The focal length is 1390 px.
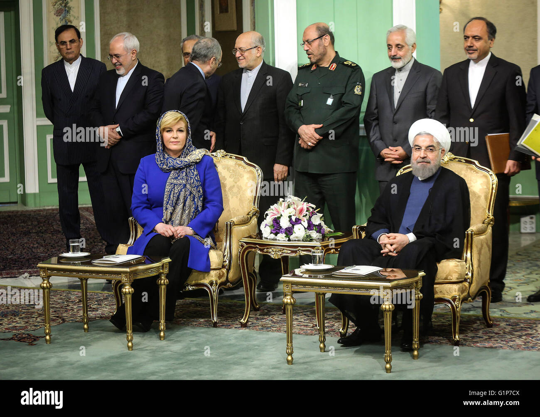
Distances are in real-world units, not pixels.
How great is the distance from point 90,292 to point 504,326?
13.4ft

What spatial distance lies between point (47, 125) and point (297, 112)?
38.2 ft

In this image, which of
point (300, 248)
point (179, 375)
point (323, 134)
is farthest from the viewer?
point (323, 134)

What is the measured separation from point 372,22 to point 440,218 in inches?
150

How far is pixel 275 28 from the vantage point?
12180 millimetres

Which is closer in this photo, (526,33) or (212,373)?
(212,373)

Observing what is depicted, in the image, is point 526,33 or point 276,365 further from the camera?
point 526,33

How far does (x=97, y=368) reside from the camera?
24.4 feet

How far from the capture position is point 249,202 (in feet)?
34.3

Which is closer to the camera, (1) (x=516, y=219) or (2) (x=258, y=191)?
(2) (x=258, y=191)

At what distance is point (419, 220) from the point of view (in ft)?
28.1

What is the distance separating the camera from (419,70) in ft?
35.1

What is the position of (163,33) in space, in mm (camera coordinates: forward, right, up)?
(22984, -1767, 2893)

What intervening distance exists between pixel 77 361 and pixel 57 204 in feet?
49.5

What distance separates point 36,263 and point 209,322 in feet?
16.1

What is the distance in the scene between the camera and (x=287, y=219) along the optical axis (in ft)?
30.5

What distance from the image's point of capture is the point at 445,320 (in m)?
9.43

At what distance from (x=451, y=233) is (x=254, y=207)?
2.26 m

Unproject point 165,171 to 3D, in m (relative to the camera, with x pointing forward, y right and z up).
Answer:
(9.83, -0.74, 0.27)

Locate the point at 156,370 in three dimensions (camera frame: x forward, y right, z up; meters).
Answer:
(7.32, -0.60, -0.86)

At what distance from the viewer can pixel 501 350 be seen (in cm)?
781

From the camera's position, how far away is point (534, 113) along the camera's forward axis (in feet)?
33.5

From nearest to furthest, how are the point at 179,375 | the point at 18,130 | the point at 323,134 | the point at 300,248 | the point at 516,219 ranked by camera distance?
the point at 179,375 < the point at 300,248 < the point at 323,134 < the point at 516,219 < the point at 18,130
